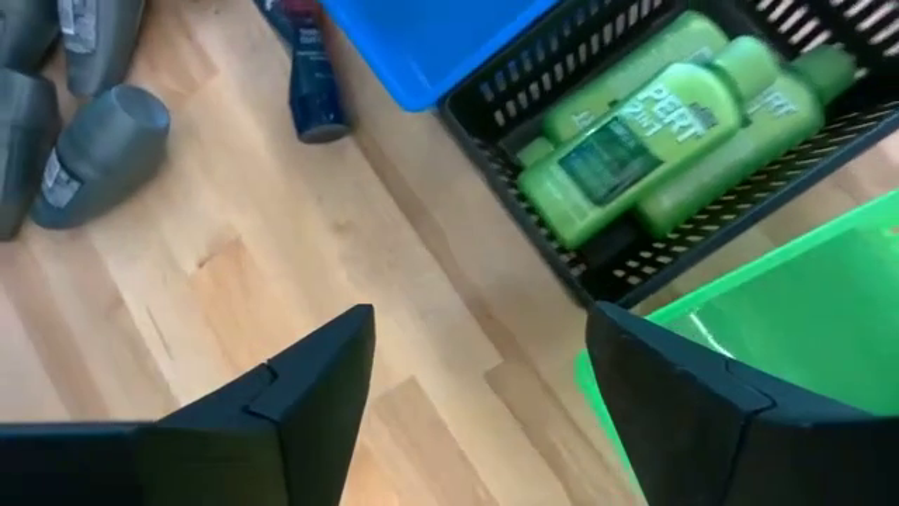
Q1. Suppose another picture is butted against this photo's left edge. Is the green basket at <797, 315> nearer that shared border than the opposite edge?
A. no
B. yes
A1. A. no

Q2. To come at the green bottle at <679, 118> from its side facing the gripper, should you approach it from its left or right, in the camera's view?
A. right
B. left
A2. B. left

